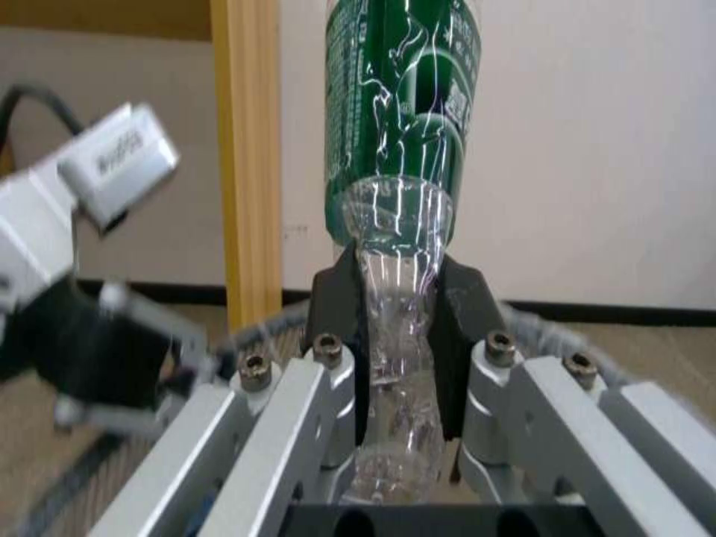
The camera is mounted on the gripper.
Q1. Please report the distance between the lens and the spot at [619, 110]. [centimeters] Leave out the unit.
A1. 100.0

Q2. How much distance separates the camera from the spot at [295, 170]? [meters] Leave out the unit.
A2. 0.952

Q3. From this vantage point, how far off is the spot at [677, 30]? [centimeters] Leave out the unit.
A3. 95.1

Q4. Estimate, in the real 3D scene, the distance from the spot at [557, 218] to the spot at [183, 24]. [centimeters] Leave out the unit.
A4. 105.0

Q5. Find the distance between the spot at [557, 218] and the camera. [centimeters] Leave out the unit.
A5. 107.6

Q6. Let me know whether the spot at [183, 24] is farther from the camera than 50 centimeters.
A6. Yes.

